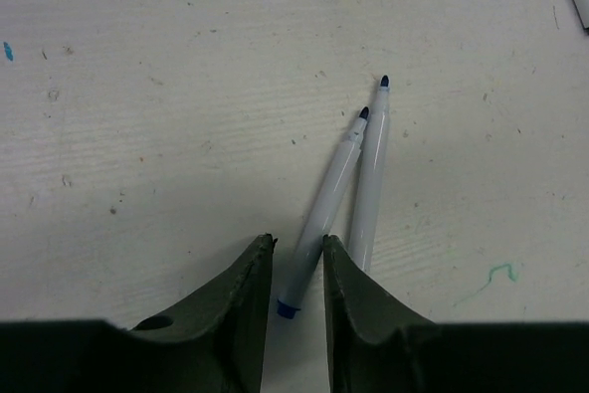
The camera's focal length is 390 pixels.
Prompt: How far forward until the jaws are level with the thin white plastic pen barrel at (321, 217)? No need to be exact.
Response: 1 centimeter

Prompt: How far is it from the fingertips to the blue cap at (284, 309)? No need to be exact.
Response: 3 centimeters

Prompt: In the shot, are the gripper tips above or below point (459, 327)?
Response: above

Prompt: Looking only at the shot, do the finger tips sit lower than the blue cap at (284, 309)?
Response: no

